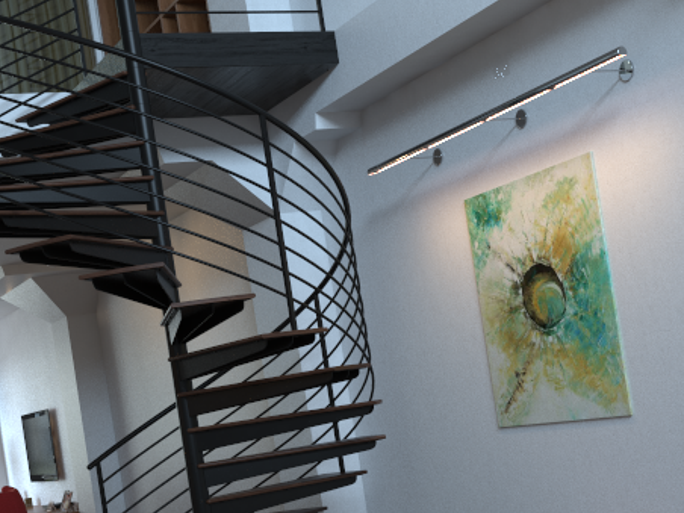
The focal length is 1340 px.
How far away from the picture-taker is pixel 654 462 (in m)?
5.86

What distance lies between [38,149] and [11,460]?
10.7 m

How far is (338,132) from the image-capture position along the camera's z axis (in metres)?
8.06

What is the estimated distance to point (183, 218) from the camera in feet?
35.4

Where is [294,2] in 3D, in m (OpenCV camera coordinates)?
(-0.30, -1.59, 8.66)

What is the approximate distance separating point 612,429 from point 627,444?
4.6 inches

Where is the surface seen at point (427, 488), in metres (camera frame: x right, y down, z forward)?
(0.49, 1.34, 7.67)

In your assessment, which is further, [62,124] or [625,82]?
[62,124]

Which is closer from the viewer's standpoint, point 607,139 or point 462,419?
point 607,139

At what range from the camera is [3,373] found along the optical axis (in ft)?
56.0

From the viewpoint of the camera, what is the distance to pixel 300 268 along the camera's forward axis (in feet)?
27.7

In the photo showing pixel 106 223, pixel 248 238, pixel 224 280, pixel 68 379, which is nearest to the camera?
pixel 106 223

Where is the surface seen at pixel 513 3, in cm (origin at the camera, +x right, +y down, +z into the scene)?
(78, -114, 624)

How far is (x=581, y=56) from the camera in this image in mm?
6116

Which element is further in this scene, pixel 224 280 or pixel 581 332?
pixel 224 280

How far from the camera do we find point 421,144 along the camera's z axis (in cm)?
688

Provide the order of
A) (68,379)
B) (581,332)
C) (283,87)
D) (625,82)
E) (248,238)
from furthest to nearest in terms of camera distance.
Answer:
(68,379) → (248,238) → (283,87) → (581,332) → (625,82)

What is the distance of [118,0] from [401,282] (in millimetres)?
2194

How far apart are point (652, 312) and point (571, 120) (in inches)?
39.4

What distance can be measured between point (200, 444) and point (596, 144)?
2.47m

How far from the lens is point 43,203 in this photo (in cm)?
679

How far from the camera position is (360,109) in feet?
26.1

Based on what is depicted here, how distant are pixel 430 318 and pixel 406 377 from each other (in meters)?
0.48
